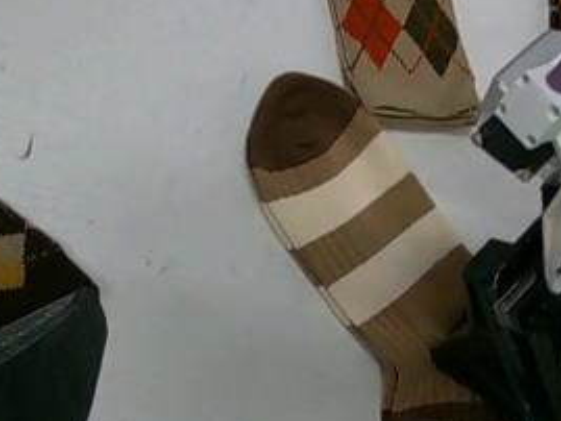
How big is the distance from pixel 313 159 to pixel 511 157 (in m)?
0.148

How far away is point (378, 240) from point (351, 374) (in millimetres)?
67

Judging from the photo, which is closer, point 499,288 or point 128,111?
point 499,288

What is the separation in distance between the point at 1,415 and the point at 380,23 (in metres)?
0.362

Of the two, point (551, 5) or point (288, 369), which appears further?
point (551, 5)

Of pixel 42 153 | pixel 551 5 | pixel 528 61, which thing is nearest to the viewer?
pixel 528 61

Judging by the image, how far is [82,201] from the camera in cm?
37.3

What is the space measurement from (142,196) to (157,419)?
100 millimetres

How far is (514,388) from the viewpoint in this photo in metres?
0.312

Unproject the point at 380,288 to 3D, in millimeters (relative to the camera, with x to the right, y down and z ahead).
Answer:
(50, 38, 398)

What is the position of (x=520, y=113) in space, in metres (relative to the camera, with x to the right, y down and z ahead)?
(0.077, -0.031, 0.257)

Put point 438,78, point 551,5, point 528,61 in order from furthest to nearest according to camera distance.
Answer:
point 551,5, point 438,78, point 528,61

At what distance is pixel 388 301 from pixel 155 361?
0.377ft

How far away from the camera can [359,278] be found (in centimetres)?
39.7

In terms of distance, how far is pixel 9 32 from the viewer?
38.6 cm

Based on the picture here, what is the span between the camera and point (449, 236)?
0.419 metres

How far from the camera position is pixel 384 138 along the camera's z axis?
1.372 feet

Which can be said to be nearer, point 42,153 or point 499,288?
point 499,288

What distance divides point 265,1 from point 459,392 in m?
0.225

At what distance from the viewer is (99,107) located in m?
0.389

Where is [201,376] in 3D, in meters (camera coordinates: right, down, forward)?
(-0.034, 0.073, 0.365)

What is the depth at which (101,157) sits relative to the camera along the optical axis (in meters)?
0.382

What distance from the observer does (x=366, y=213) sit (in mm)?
407
